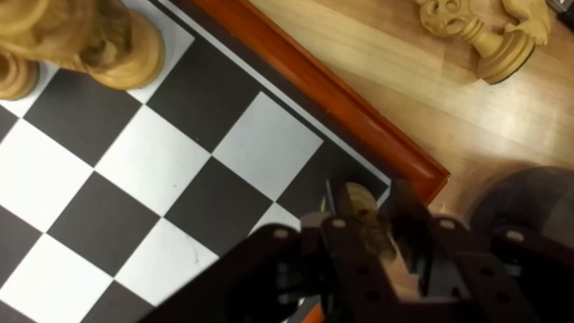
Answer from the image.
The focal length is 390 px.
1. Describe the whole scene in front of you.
I see part of a black and white chess board with a reddish-brown wooden border, set on a light wooden surface. Pale wooden chess pieces stand at the upper left of the board, and more carved pieces lie on the surface at the upper right. My black gripper reaches in from the bottom, around a piece near the corner of the board.
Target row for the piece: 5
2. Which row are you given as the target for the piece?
The target row for the piece is 5.
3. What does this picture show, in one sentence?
It shows a black gripper at a piece near the corner of a checkered chess board, with carved wooden chess pieces on and beside the board.
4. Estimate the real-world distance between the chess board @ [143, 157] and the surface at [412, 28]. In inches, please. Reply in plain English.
The actual distance between the chess board @ [143, 157] and the surface at [412, 28] is close to 6.2 inches.
